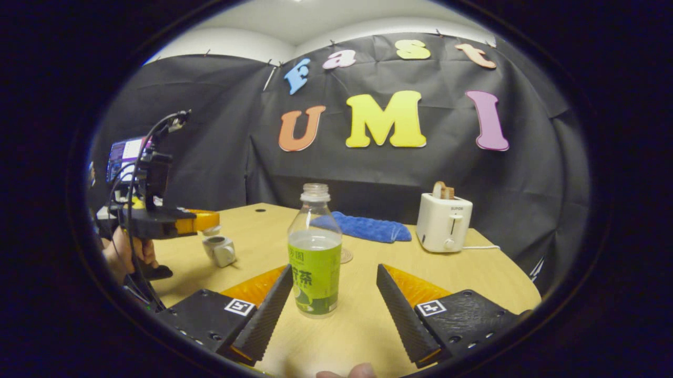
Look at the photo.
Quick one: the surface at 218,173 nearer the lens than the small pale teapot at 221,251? No
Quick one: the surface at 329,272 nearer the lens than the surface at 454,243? Yes
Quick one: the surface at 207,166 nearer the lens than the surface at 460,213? No
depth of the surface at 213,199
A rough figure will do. Depth: 91 cm.
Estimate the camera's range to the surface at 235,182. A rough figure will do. Roughly 105 cm from the viewpoint.
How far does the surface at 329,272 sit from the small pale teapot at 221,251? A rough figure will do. 26 cm or so.
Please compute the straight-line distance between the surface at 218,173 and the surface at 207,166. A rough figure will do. Around 11 cm.
